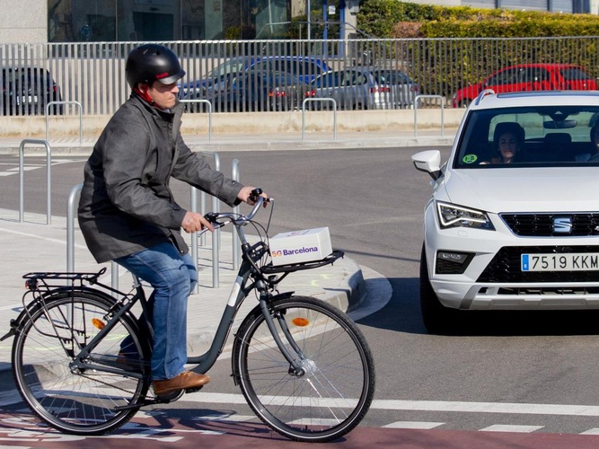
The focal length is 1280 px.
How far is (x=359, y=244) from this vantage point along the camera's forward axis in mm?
13811

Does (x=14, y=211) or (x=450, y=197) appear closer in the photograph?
(x=450, y=197)

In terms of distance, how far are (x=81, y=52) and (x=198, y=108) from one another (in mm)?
3294

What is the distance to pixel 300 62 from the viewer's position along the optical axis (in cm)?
3310

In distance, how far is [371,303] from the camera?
10.4 meters

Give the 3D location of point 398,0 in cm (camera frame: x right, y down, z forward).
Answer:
(363, -824, 4704)

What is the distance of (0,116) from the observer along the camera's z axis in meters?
32.2

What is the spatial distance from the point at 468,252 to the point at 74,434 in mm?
3056

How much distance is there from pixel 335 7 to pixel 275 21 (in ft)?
7.45

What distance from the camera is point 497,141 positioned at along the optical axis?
969 centimetres

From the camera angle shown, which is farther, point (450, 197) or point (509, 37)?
point (509, 37)

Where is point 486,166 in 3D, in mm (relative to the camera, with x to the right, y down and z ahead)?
(1376, -427, 9407)

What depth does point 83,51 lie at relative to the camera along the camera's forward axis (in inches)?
1271

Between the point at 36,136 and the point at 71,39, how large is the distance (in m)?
12.2

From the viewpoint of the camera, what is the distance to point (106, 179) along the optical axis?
587 cm

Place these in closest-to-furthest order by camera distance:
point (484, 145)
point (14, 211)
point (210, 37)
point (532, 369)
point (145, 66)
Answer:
1. point (145, 66)
2. point (532, 369)
3. point (484, 145)
4. point (14, 211)
5. point (210, 37)

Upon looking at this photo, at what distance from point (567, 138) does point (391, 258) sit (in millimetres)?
3495

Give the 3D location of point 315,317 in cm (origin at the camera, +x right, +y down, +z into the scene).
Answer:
(7, 43, 590)

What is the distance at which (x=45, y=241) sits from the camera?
45.2 ft

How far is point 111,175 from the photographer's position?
19.3 feet

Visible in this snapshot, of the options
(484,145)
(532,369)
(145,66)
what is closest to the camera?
(145,66)

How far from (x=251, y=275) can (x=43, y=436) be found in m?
1.38

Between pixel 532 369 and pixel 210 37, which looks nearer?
pixel 532 369
